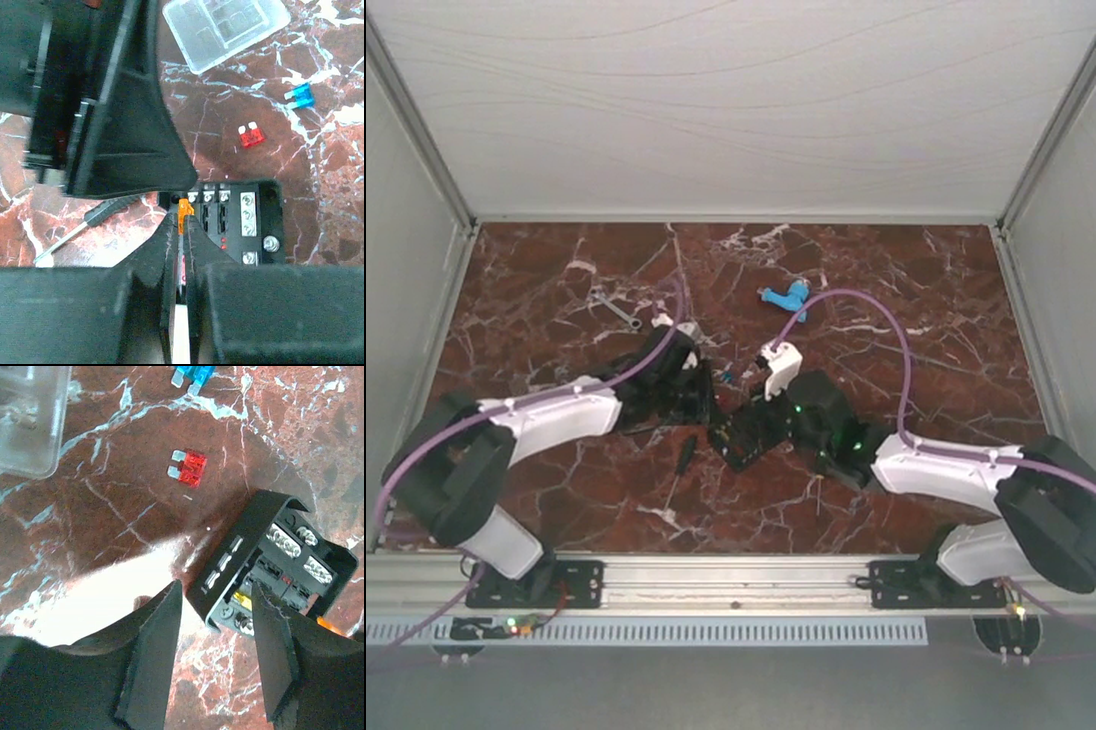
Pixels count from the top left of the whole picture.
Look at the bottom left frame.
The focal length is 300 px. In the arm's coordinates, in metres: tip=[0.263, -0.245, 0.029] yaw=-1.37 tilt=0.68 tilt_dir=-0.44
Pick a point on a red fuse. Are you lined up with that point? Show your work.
Red fuse: at (190, 467)
Going straight down, the gripper lands at: (182, 560)
Error right in the image ≈ 0.007 m
Error up in the image ≈ 0.055 m
Image right, in the arm's axes = (cos(yaw), sin(yaw)) = (cos(-1.37), sin(-1.37)) = (0.199, -0.980)
Image up, in the arm's axes = (-sin(yaw), cos(yaw)) = (0.980, 0.199)
Move = error right × image right + error up × image up = 0.007 × (0.199, -0.980) + 0.055 × (0.980, 0.199) = (0.055, 0.004) m
Target = tip + move = (0.263, -0.245) + (0.055, 0.004) = (0.318, -0.241) m
Length of the move = √(0.055² + 0.004²) = 0.055 m
Lined up (within 0.02 m)? 0.055 ≥ 0.02, so no
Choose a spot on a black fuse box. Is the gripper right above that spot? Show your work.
Black fuse box: at (293, 559)
Going straight down, the gripper lands at: (182, 560)
Error right in the image ≈ 0.063 m
Error up in the image ≈ -0.001 m
Image right, in the arm's axes = (cos(yaw), sin(yaw)) = (cos(-1.37), sin(-1.37)) = (0.199, -0.980)
Image up, in the arm's axes = (-sin(yaw), cos(yaw)) = (0.980, 0.199)
Move = error right × image right + error up × image up = 0.063 × (0.199, -0.980) + (-0.001) × (0.980, 0.199) = (0.012, -0.062) m
Target = tip + move = (0.263, -0.245) + (0.012, -0.062) = (0.275, -0.307) m
Length of the move = √(0.012² + (-0.062)²) = 0.063 m
Lined up (within 0.02 m)? 0.063 ≥ 0.02, so no
